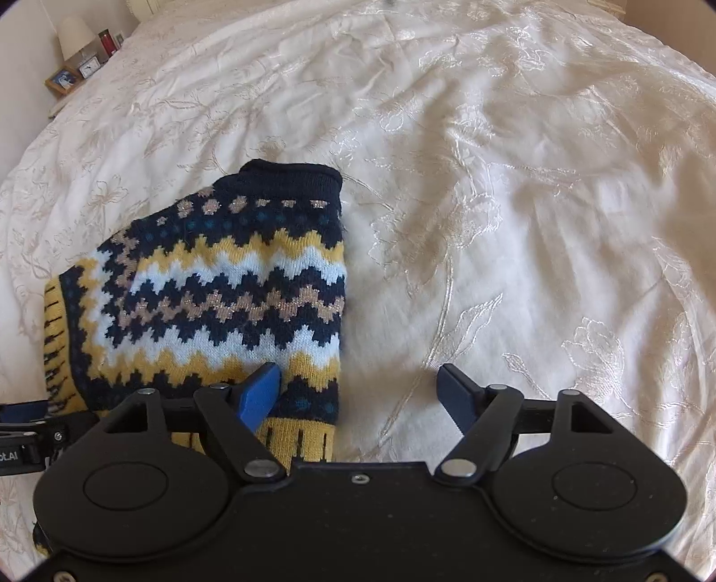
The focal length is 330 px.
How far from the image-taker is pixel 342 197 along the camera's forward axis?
21.0cm

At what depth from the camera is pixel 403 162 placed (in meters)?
0.217

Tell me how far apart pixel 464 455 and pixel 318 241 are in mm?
133

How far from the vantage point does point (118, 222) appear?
22.0 centimetres

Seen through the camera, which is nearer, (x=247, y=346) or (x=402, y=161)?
(x=247, y=346)

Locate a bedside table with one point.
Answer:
(60, 104)

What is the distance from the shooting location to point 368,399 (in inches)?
5.80

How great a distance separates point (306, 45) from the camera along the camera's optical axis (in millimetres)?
355

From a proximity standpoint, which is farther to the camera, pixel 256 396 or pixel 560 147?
pixel 560 147

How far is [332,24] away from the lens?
1.224 ft

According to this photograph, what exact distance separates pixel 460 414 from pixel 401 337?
0.199 feet

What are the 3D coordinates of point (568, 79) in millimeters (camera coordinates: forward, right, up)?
(271, 241, 254)

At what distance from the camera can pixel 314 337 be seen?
0.496 feet

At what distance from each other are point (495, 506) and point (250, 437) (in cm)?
5.3

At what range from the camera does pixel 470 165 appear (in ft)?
0.684

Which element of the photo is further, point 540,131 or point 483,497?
point 540,131

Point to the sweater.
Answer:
(215, 291)

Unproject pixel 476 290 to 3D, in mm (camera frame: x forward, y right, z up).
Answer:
(166, 59, 3)
